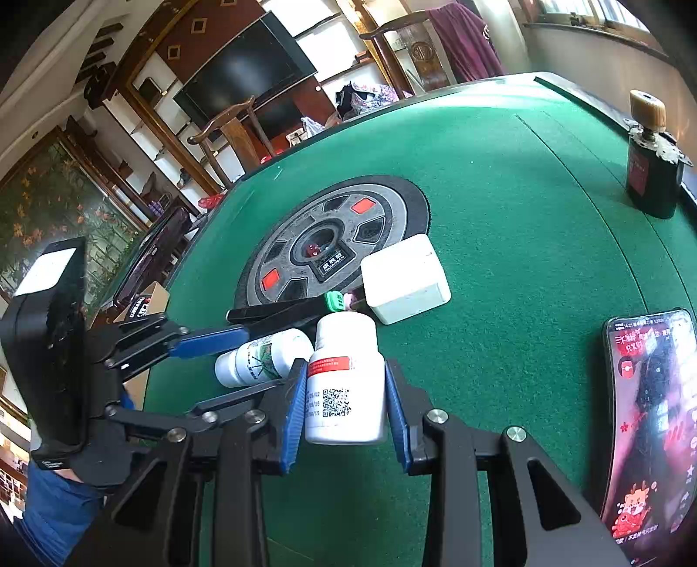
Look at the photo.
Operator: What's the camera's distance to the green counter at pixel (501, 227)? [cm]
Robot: 17.1 centimetres
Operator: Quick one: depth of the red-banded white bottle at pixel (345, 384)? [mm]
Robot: 98 millimetres
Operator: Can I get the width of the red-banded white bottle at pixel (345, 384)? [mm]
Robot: 32 millimetres
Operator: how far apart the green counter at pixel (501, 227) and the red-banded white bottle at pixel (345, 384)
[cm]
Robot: 16.0 centimetres
